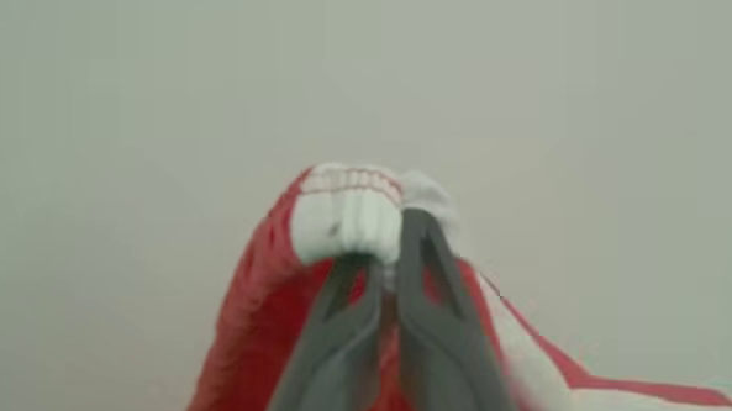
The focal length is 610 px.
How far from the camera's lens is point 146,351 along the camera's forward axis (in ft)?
0.907

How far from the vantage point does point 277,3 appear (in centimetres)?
27.4

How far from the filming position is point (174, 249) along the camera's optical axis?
0.889 ft

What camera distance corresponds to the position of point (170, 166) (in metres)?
0.261

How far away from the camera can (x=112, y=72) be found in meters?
0.240

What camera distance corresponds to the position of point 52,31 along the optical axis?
22.6 centimetres

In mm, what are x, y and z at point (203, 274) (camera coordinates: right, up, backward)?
(-76, -32, -281)

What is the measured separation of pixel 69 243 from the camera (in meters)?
0.248

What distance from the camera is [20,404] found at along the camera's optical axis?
0.832 feet

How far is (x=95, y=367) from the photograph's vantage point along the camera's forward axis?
0.873ft

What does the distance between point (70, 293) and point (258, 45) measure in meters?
0.135

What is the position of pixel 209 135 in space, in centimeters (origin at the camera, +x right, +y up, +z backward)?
(-6.9, 3.1, -26.6)

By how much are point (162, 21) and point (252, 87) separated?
4.7 centimetres

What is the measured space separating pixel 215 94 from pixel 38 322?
12.1 cm

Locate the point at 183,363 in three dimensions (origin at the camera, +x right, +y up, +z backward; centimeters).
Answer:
(-8.8, -7.6, -28.8)
